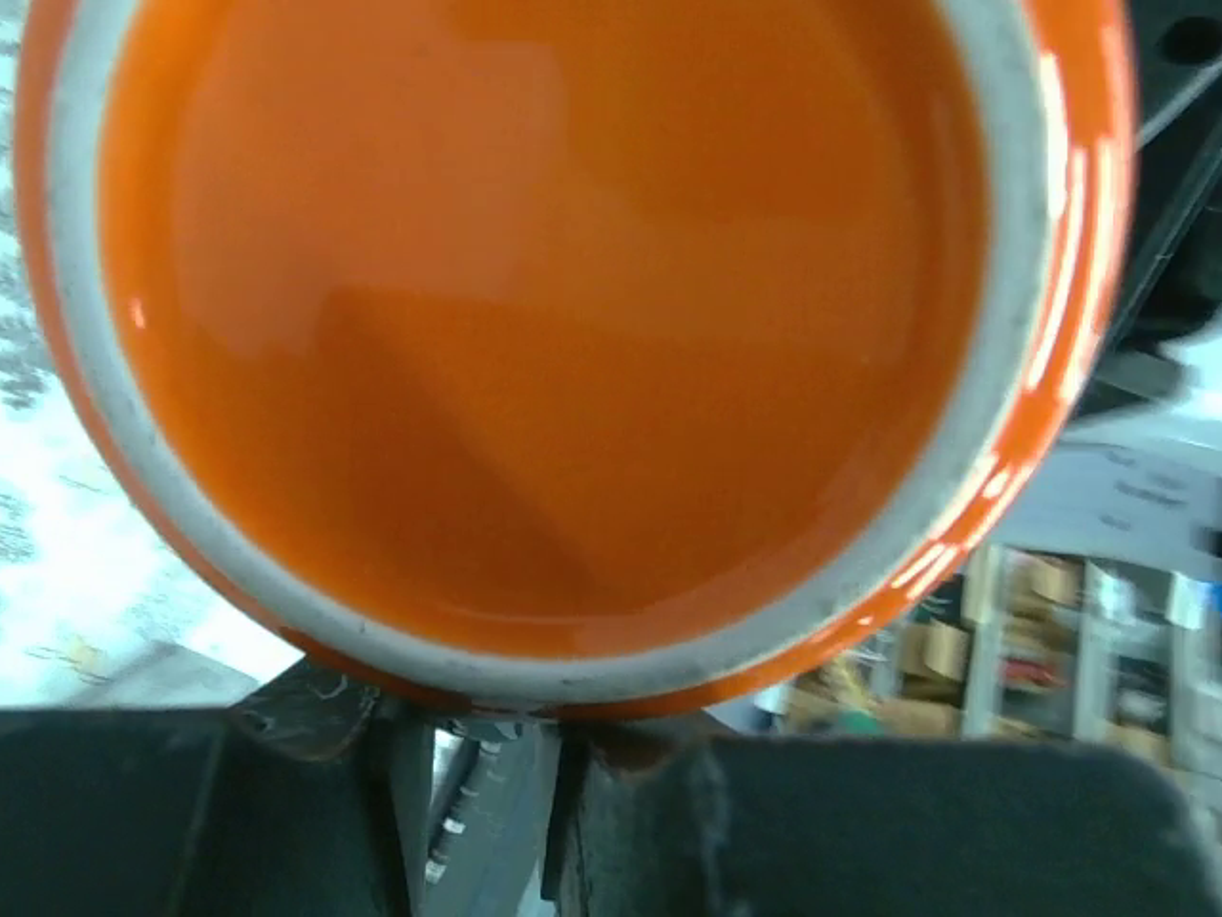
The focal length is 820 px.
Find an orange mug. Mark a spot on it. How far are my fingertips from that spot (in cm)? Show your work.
Where the fingertips would meet: at (478, 570), depth ~ 14.9 cm
Orange mug: at (573, 306), depth ~ 8.0 cm
Ahead = object depth - fingertip depth = 8.0 - 14.9 = -6.9 cm
Right of the fingertips ~ 1.0 cm
Down from the fingertips ~ -3.4 cm
Total distance = sqrt(ahead**2 + right**2 + down**2) = sqrt((-6.9)**2 + 1.0**2 + (-3.4)**2) = 7.8 cm
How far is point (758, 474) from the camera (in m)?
0.082
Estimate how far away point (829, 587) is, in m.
0.074
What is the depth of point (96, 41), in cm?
7.5
